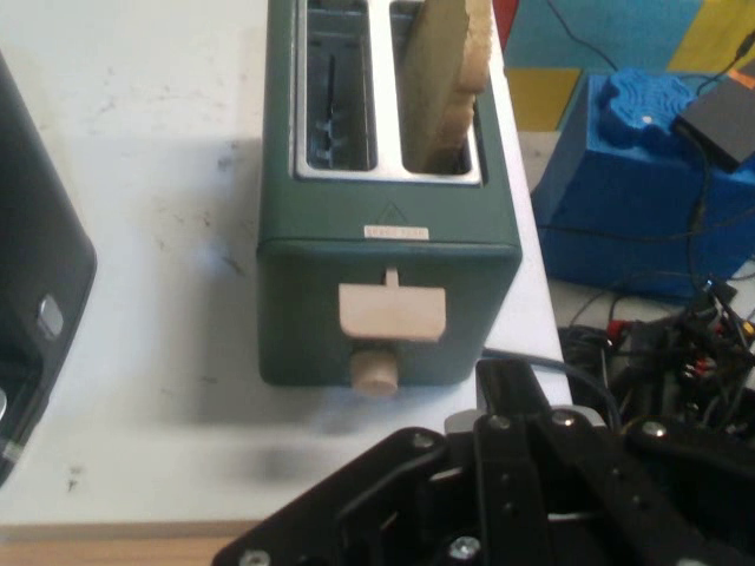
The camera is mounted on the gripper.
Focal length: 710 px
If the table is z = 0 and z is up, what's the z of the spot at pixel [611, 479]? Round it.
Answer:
0.31 m
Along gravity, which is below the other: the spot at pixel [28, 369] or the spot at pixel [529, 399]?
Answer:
the spot at pixel [28, 369]
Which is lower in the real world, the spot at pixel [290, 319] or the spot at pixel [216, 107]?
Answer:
the spot at pixel [216, 107]
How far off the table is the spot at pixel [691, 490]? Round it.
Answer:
0.29 m
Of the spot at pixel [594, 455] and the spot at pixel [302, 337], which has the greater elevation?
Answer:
the spot at pixel [594, 455]
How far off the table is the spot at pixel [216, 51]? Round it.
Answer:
0.00 m
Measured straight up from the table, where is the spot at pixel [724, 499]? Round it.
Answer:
0.30 m
